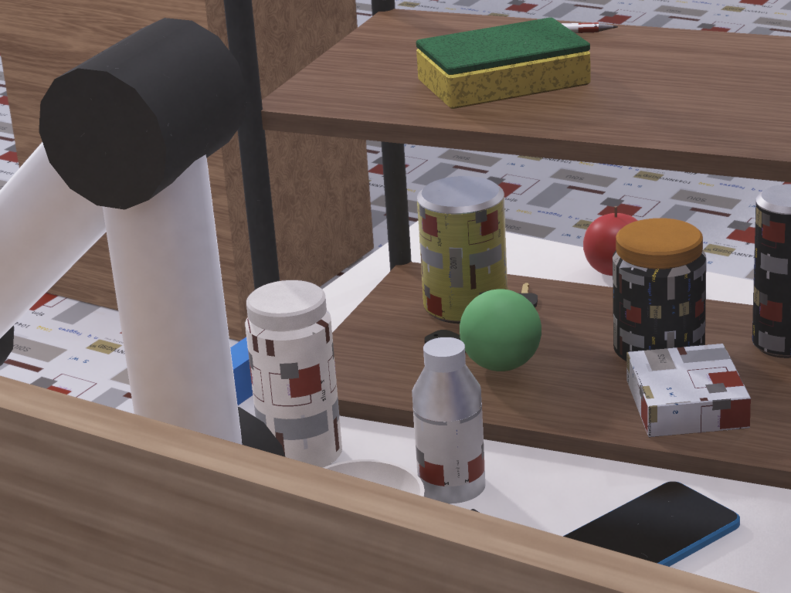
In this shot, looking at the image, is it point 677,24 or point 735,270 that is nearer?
point 735,270

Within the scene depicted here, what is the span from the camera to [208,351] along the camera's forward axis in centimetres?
100.3

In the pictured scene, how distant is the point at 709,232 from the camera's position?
372.9 centimetres

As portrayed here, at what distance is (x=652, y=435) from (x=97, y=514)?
72.8 cm

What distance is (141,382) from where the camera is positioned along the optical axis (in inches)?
39.77

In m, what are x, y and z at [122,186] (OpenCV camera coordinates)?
(-0.139, -0.056, 0.938)

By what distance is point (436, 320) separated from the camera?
1.589 meters

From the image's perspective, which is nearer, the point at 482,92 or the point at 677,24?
the point at 482,92

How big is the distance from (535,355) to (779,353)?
0.198 metres

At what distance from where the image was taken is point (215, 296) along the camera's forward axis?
998 mm

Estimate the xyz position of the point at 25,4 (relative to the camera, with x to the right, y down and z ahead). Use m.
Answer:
(-0.677, -0.535, 3.363)

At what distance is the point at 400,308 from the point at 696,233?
0.286 m

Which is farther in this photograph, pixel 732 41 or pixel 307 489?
pixel 732 41

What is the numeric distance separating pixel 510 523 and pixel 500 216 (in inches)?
36.29

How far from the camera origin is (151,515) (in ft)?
2.355

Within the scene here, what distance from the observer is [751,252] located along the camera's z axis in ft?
11.918

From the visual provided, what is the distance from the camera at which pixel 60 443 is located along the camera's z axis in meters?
0.730

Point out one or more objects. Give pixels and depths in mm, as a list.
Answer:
- ball [500,330]: 1461 mm
- jar [294,369]: 1357 mm
